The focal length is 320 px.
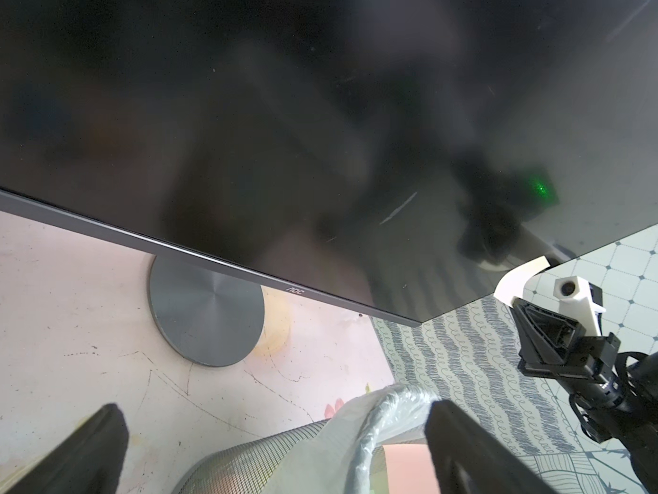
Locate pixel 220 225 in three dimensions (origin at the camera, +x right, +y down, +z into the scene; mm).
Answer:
(-81, -15, 225)

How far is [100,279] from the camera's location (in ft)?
1.158

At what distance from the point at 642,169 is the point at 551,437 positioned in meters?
0.562

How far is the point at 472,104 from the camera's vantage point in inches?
7.79

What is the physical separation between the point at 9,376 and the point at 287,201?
0.308 metres

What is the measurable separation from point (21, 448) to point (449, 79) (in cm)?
42.5

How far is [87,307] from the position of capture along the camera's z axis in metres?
0.331

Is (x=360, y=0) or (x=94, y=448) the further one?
(x=360, y=0)

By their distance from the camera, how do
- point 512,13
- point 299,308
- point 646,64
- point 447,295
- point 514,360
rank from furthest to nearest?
point 514,360
point 299,308
point 447,295
point 646,64
point 512,13

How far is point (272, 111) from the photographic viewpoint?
16.2 cm

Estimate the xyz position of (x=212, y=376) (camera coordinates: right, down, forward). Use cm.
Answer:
(-16.2, 16.5, 42.0)

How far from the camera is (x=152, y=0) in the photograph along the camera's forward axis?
0.109 metres

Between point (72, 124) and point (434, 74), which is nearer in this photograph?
point (72, 124)

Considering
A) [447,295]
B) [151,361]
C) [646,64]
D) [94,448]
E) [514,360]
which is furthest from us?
[514,360]

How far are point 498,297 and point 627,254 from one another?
0.304 m

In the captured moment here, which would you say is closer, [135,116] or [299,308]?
[135,116]

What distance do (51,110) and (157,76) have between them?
0.052 m

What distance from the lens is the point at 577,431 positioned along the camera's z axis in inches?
26.00

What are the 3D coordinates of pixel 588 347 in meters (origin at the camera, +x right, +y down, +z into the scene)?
(0.322, 0.119, 0.467)

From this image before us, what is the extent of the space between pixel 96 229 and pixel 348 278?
24.2 cm

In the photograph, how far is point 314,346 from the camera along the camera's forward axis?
0.603m

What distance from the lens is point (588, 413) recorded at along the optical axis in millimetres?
479

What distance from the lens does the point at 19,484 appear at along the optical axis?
0.057m
